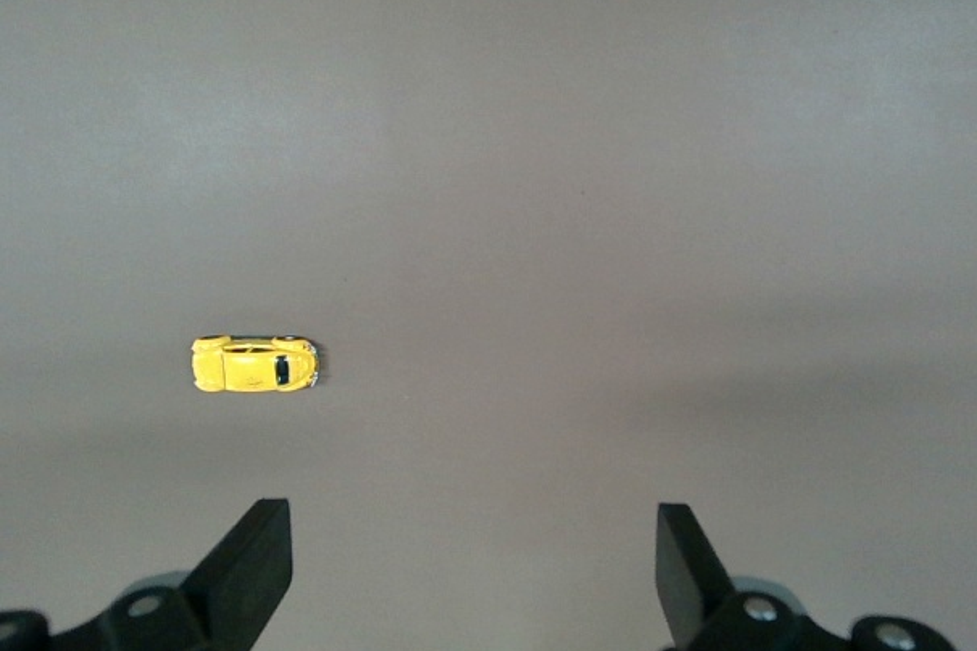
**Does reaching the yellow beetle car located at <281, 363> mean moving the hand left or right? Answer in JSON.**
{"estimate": "left"}

